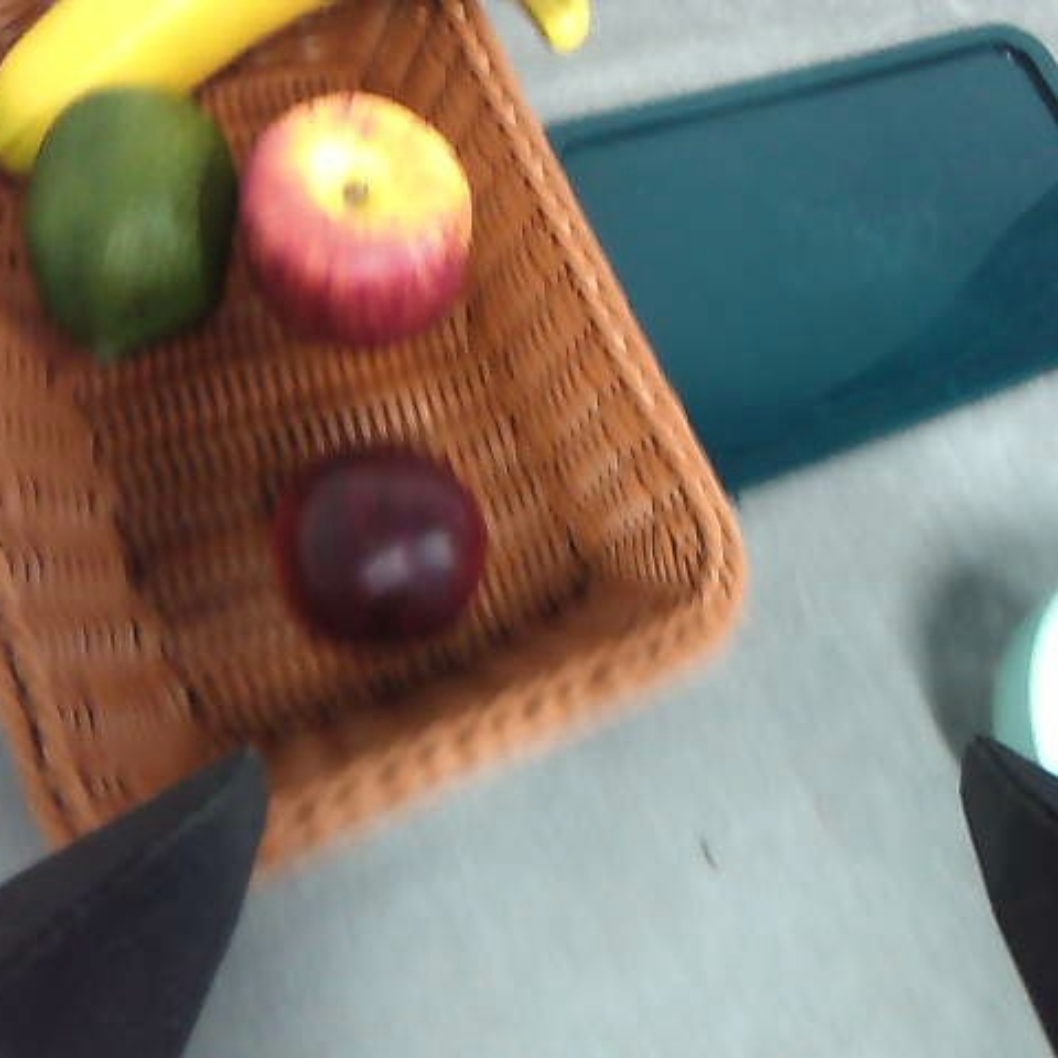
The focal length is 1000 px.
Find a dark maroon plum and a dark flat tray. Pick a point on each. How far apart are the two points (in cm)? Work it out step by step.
Dark maroon plum: at (378, 545), depth ≈ 26.8 cm
Dark flat tray: at (856, 232), depth ≈ 42.0 cm
Offset across the image ≈ 20.9 cm
Depth offset = 42.0 - 26.8 = 15.2 cm
Total distance = √(offset across the image² + depth offset²) = √(20.9² + 15.2²) = 25.8 cm
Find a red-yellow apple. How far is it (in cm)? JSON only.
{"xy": [355, 214], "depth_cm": 28.7}
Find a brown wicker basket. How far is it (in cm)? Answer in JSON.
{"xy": [624, 441], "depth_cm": 31.4}
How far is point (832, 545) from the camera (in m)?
0.376
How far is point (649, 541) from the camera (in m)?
0.312
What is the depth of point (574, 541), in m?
0.341
